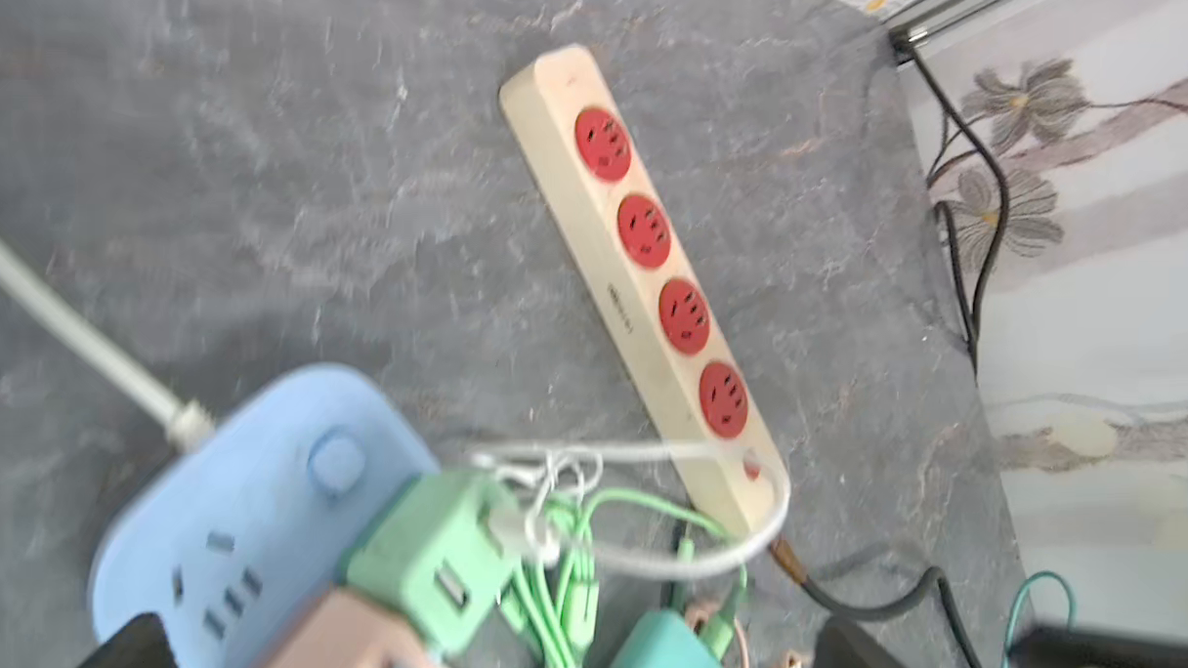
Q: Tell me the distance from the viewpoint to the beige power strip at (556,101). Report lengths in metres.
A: 0.308 m.
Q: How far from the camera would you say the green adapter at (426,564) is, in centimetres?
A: 16.3 cm.
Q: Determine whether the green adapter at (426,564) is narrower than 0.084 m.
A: Yes.
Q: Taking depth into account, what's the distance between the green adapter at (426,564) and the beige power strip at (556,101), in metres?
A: 0.210 m.
